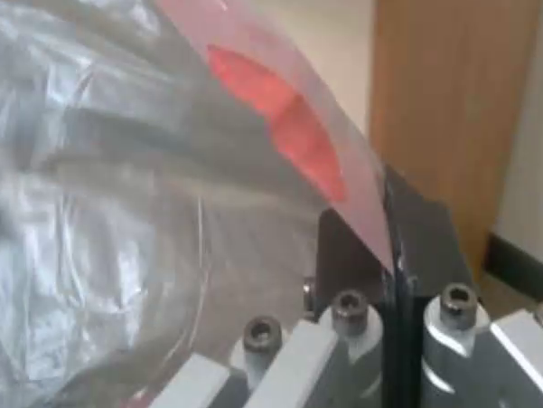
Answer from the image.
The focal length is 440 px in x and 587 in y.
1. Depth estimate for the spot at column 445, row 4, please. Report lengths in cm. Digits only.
32.5
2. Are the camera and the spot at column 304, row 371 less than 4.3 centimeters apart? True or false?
False.
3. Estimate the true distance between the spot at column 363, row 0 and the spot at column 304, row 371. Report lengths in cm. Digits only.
24.4
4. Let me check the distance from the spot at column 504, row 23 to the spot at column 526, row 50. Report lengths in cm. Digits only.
8.9
